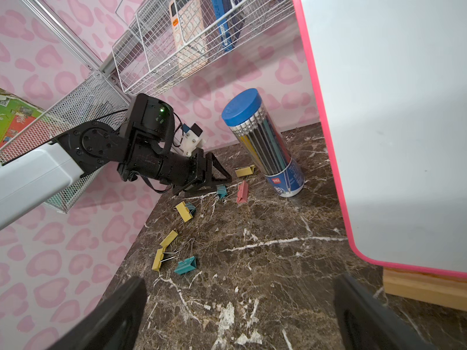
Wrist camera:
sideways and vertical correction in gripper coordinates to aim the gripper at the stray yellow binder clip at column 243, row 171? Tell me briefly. Move 1.5 cm right and 13.9 cm down.
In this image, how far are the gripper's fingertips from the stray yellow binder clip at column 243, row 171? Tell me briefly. It measures 43.7 cm.
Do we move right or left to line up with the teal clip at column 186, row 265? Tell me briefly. Looks like left.
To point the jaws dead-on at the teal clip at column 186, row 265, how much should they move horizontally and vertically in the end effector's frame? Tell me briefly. You'd move 11.4 cm left and 27.8 cm down.
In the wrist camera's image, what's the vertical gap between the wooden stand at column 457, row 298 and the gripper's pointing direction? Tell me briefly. Target offset 7.6 cm down.
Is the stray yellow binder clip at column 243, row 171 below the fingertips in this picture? No.
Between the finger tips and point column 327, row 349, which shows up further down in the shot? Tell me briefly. Point column 327, row 349 is further down in the shot.
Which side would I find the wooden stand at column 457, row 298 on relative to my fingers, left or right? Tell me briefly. Easy: right.
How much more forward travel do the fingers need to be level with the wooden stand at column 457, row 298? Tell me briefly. Around 4.6 cm to go.
